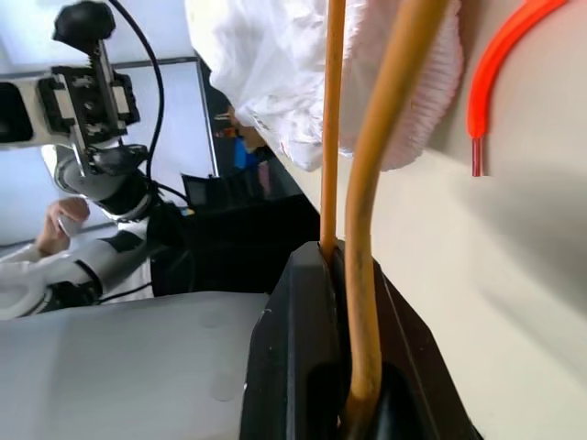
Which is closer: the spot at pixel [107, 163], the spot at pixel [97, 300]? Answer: spot at pixel [107, 163]
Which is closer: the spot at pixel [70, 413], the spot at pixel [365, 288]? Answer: spot at pixel [365, 288]
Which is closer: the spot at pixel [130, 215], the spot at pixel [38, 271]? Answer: spot at pixel [38, 271]
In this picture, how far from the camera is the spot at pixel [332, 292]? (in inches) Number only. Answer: 2.8
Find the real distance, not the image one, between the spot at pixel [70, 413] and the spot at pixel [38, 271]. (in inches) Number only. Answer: 8.4
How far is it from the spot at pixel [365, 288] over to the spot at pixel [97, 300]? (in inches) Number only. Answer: 17.4
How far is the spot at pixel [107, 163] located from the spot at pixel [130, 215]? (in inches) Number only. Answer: 8.7
